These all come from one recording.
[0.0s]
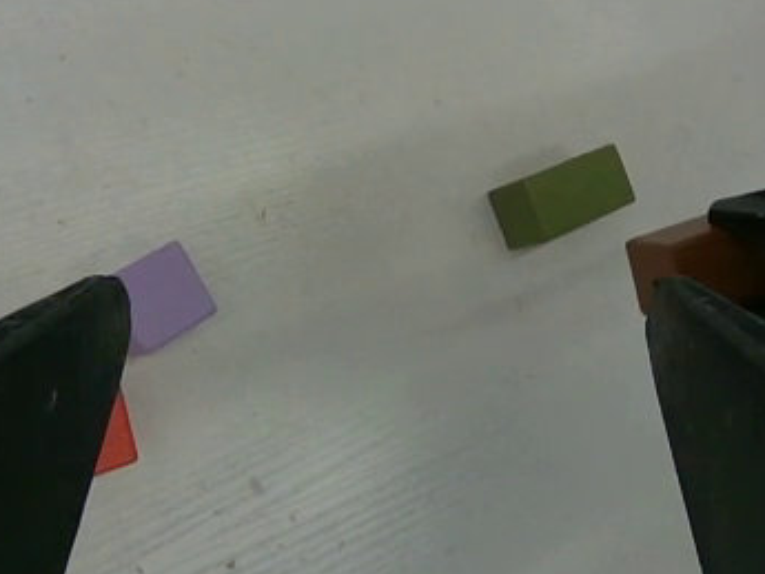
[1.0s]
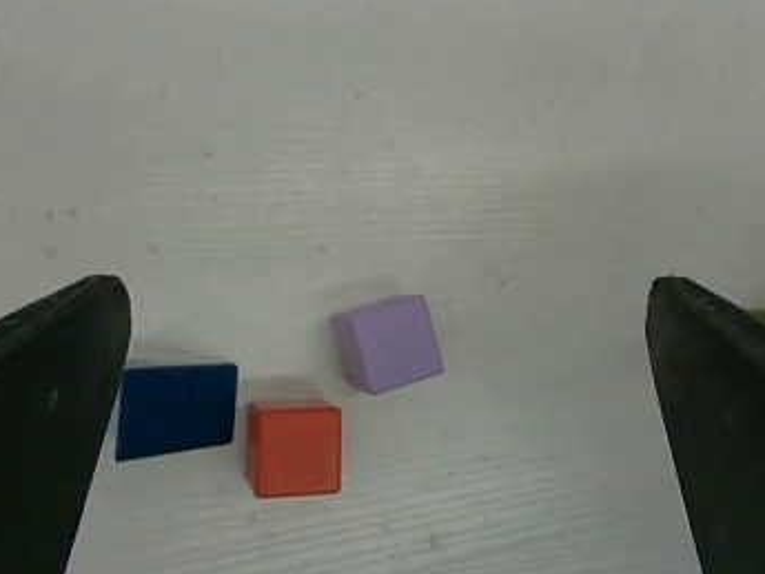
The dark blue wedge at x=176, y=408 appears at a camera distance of 0.293 m.
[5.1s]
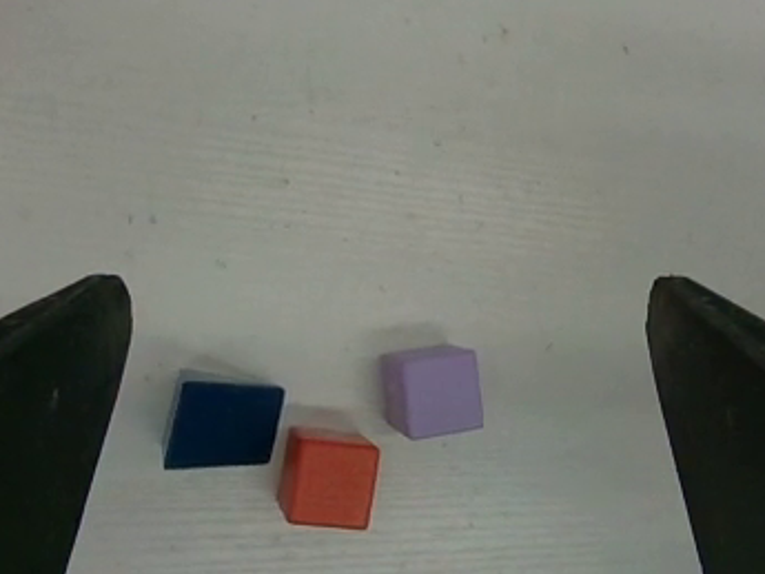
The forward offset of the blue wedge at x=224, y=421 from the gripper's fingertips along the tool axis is 0.063 m.
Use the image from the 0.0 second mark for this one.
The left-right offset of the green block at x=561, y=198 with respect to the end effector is 0.072 m right.
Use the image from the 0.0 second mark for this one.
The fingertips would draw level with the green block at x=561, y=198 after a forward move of 0.186 m.
